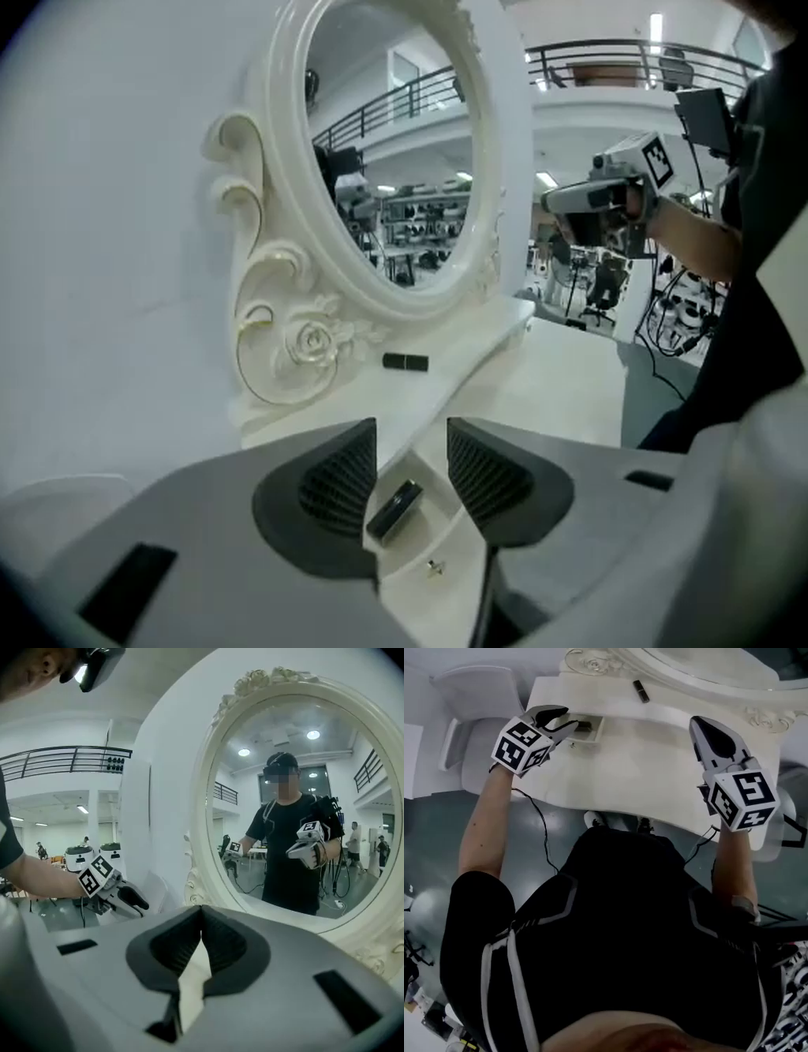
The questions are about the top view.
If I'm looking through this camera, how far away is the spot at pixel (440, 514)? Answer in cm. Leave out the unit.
20.8
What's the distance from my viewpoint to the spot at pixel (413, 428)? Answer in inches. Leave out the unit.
9.5
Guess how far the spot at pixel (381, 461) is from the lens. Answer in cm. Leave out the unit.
20.3
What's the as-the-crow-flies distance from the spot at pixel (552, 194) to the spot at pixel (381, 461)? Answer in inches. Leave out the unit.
13.7
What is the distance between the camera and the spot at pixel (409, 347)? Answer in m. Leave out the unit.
0.394
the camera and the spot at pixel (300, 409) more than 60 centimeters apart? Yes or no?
No
